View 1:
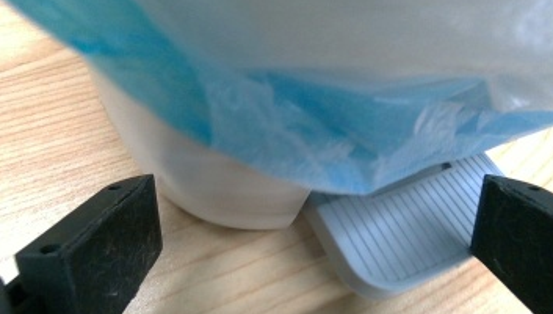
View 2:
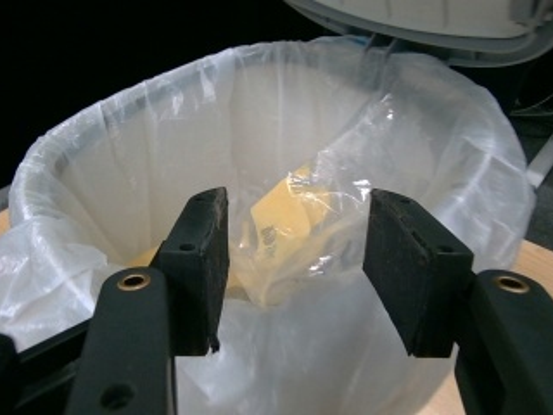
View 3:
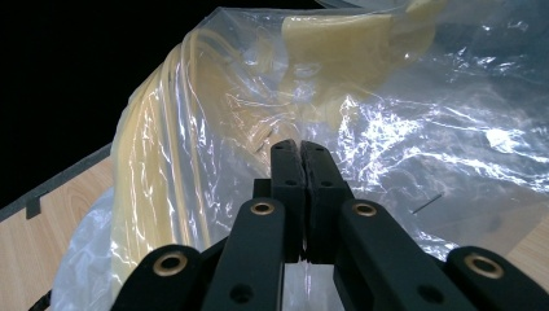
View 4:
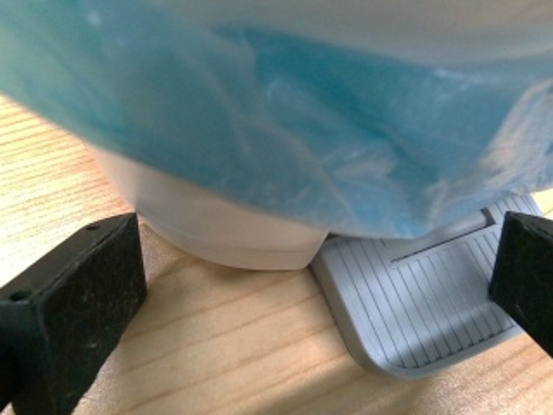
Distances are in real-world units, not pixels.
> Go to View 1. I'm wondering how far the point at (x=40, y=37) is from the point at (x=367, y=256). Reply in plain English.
The Euclidean distance from the point at (x=367, y=256) to the point at (x=40, y=37) measures 6.7 inches.
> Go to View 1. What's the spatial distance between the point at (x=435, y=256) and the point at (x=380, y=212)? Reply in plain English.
The point at (x=380, y=212) lies at a distance from the point at (x=435, y=256) of about 0.7 inches.
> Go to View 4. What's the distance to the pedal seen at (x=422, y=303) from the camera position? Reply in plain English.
The z-distance from the camera to the pedal seen at (x=422, y=303) is 3.4 inches.
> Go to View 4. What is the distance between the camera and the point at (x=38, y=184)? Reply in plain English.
The camera is separated from the point at (x=38, y=184) by 4.4 inches.
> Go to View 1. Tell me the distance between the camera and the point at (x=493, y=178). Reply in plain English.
The distance between the lens and the point at (x=493, y=178) is 3.4 inches.
